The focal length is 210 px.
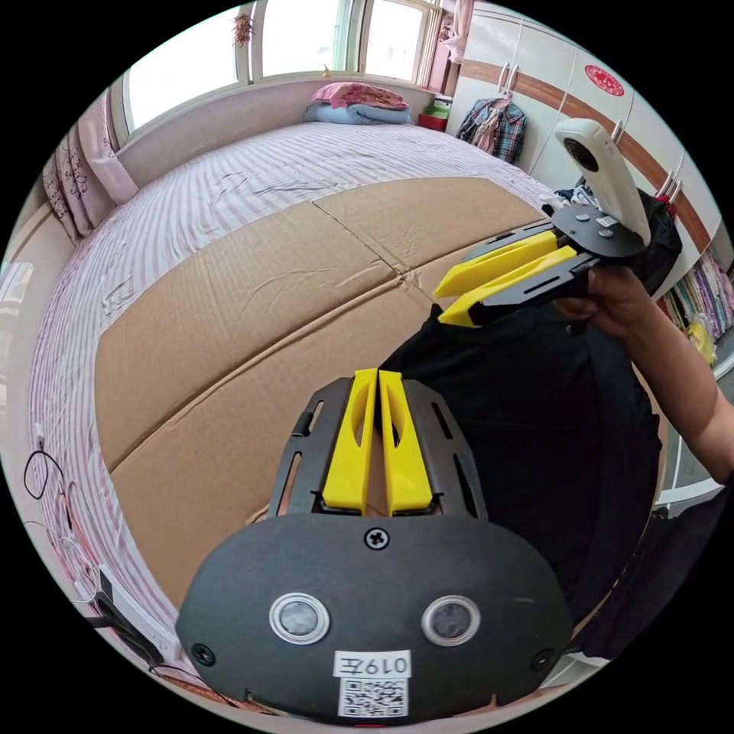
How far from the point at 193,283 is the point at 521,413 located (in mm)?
475

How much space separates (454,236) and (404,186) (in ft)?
0.70

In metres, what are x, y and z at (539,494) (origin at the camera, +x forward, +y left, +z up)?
(0.170, -0.186, -0.133)

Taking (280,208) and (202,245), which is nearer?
(202,245)

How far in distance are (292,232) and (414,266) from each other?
0.20 metres

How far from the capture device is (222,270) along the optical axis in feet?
0.84

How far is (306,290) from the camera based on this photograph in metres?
0.25

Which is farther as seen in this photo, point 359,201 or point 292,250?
point 359,201

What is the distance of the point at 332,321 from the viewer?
236mm

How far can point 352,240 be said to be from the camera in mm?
288

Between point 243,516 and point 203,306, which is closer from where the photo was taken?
point 243,516

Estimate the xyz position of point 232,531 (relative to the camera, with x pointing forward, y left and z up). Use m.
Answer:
(0.151, 0.137, -0.156)

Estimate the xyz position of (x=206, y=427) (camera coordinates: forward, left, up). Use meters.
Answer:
(0.184, 0.173, -0.057)

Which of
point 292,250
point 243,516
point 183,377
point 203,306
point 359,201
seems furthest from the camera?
point 359,201

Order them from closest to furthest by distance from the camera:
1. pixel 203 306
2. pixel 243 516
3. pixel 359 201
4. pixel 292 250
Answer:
pixel 243 516
pixel 203 306
pixel 292 250
pixel 359 201

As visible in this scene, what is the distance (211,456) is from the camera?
175mm

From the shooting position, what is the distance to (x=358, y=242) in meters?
0.29

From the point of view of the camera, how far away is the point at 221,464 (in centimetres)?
17.4

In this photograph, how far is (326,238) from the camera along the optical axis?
0.29 meters

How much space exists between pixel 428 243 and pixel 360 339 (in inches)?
8.39

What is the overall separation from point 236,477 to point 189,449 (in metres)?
0.07

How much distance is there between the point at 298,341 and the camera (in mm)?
225

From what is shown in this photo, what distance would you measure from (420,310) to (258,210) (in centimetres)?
44.1
